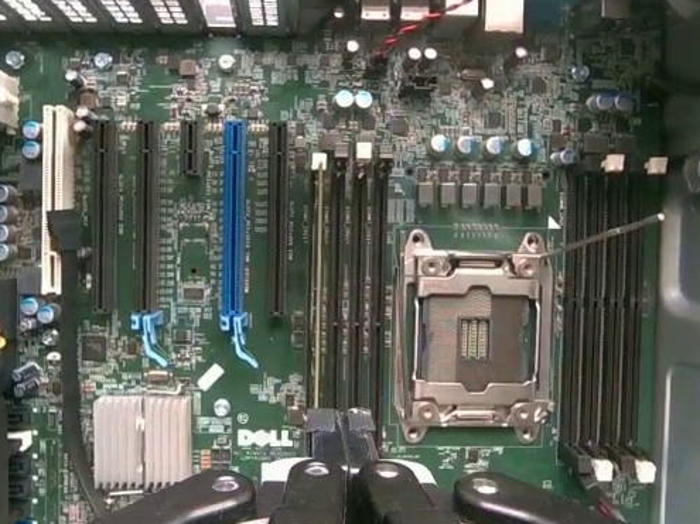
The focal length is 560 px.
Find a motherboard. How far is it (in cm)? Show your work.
Location: (238, 163)
Edge pixels: (9, 276), (655, 259)
Apparent size = √((655 - 9)² + (276 - 259)²) = 646 px
True size ≈ 31.3 cm
Distance from the camera = focal length · true size / apparent size = 560 · 31.3 / 646 = 27.1 cm
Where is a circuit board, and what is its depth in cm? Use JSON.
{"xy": [166, 82], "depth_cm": 26.4}
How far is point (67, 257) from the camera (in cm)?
24.8
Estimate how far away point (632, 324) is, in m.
0.268
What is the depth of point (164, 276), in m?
0.266
